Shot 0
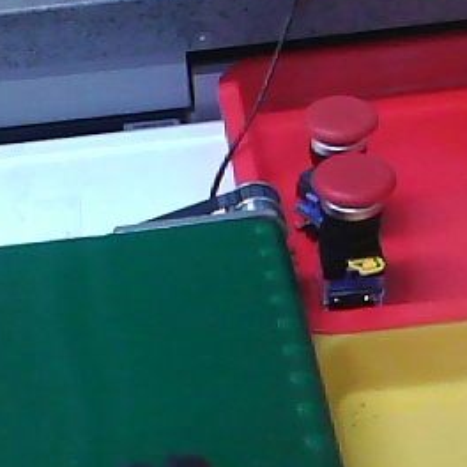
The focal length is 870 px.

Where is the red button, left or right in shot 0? right
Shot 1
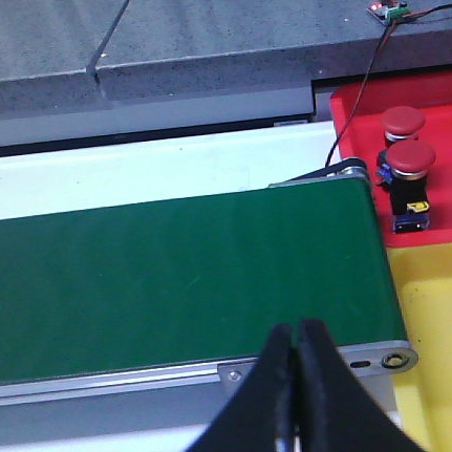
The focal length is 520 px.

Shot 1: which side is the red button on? right
